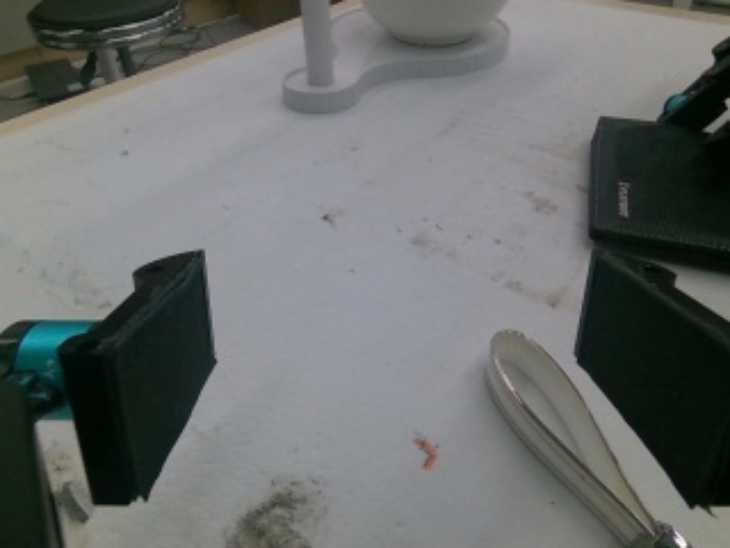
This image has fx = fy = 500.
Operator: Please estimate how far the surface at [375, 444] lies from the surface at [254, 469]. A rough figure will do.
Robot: 4 centimetres
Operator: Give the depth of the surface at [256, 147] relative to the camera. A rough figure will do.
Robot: 32 centimetres
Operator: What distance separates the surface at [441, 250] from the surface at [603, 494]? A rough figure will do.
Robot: 13 centimetres
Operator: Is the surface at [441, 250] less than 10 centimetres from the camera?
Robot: no
